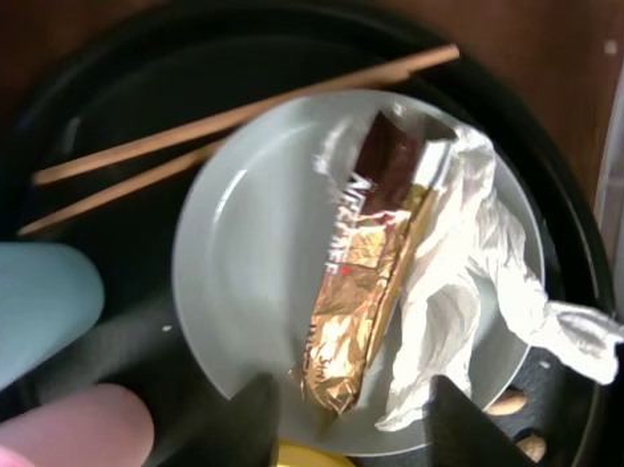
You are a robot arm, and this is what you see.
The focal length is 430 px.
Which way should I jog the tool to line it up with the chopstick @ 393,72, left or right?

right

How far ahead along the tool axis is the chopstick @ 393,72 from the TCP? I need it in centimeters.

14.9 centimetres

The brown printed wrapper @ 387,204, relative to the gripper: left side or right side?

right

how far left right up down to get on the round black tray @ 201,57
I need it in centimeters.

8.3 centimetres to the left and 6.3 centimetres up

Forward distance along the gripper's pointing direction, fingertips to the brown printed wrapper? I need it in centimeters.

10.2 centimetres

Would a 40 centimetres advance of the TCP along its approach vector fall short of the round black tray? (Y/N)

N

